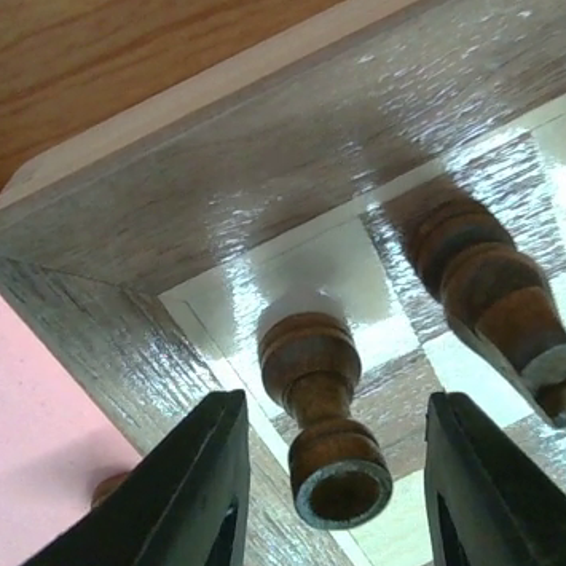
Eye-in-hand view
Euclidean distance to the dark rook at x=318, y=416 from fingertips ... 0.7 centimetres
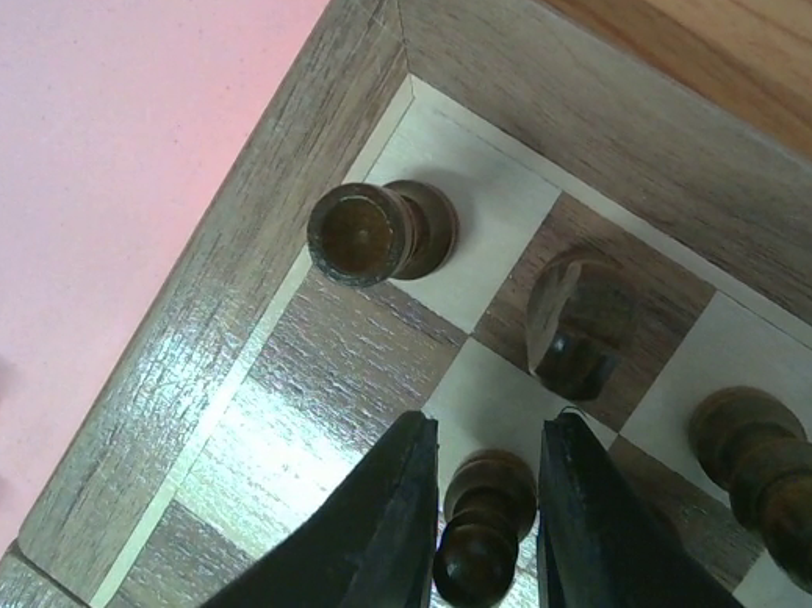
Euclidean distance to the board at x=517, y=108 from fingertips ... 5.6 centimetres
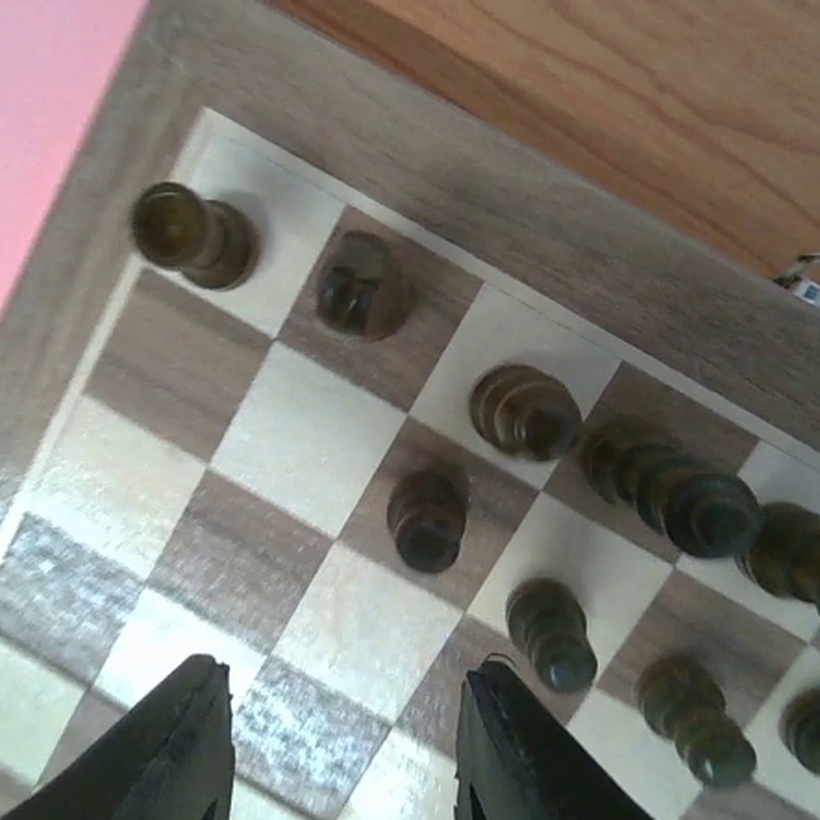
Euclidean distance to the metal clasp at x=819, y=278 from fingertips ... 13.2 centimetres
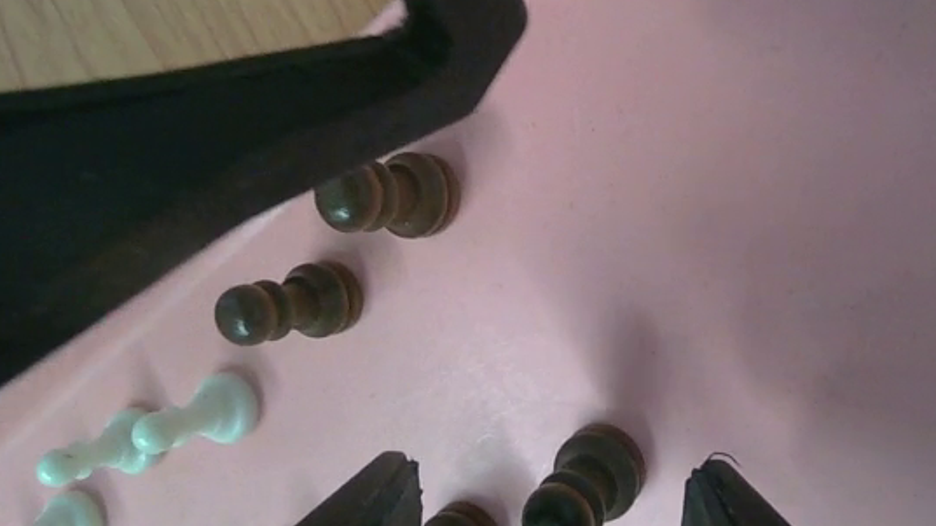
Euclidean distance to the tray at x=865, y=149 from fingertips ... 6.8 centimetres
